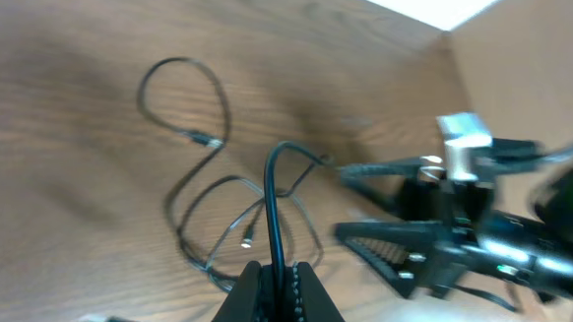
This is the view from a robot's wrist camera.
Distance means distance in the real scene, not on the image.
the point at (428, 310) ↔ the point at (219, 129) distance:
462 mm
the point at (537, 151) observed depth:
226 mm
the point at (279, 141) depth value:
463 mm
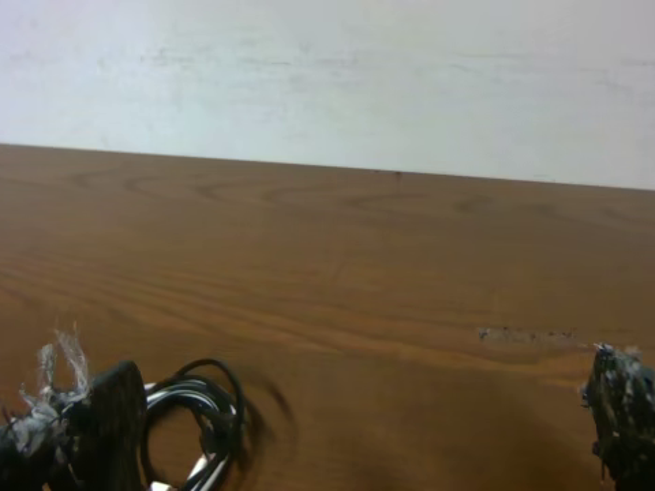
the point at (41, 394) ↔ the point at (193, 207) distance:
268 mm
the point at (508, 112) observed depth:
519 mm
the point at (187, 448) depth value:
268 mm
